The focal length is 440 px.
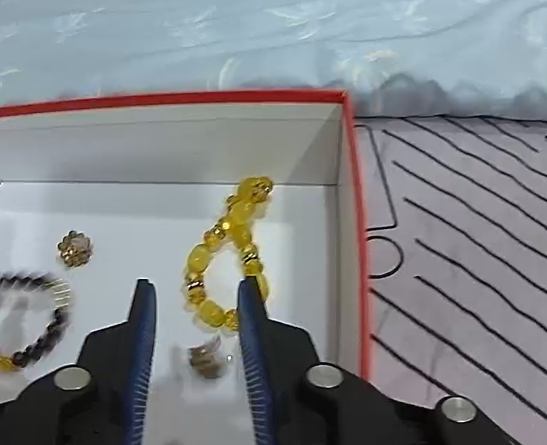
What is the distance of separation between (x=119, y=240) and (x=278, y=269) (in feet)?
0.29

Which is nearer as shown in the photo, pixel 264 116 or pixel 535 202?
pixel 264 116

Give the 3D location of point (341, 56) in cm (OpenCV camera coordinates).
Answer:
(4.4, -9.9, 25.5)

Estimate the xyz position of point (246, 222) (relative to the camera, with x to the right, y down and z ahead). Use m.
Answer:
(-0.014, 0.000, 0.223)

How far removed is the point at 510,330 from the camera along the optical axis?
0.19 metres

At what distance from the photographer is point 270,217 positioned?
0.23m

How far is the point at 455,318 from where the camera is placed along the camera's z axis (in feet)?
0.64

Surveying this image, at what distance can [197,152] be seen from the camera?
228 mm

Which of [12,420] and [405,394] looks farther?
[405,394]

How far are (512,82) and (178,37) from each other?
23.0cm

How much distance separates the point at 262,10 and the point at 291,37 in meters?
0.04

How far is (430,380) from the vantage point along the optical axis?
180mm

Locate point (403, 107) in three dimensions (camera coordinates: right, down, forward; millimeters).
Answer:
(82, -68, 260)

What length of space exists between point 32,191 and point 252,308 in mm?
212

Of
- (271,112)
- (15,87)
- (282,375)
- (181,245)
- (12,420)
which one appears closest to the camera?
(12,420)

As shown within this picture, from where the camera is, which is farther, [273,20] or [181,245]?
[273,20]

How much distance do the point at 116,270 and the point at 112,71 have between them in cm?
13.5

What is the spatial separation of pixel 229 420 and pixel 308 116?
0.463ft

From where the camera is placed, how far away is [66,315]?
205 millimetres

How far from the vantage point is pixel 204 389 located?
184 mm

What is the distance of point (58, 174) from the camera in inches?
9.75

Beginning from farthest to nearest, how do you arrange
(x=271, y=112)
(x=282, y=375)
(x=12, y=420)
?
(x=271, y=112), (x=282, y=375), (x=12, y=420)

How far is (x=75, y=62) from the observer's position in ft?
0.90
